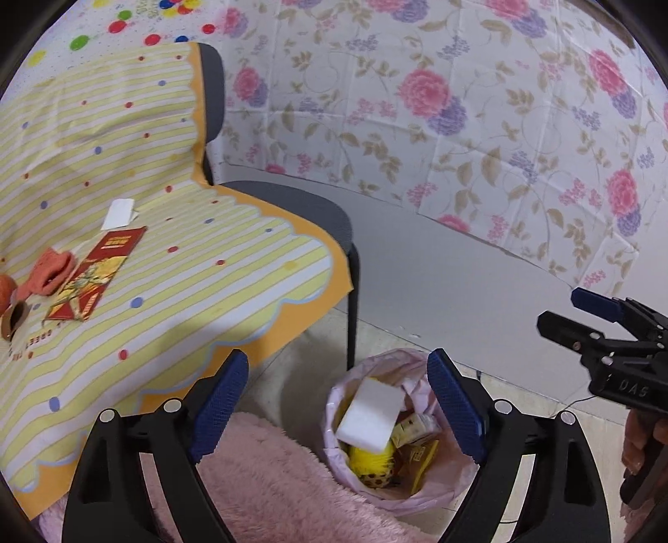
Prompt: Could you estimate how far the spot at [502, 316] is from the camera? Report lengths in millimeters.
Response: 577 mm

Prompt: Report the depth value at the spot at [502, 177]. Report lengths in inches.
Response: 16.3 in

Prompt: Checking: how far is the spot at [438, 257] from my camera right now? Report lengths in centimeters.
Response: 59.0 cm

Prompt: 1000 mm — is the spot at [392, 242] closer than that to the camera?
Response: Yes

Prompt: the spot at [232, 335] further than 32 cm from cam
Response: No

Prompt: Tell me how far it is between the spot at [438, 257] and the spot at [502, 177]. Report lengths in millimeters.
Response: 251 mm

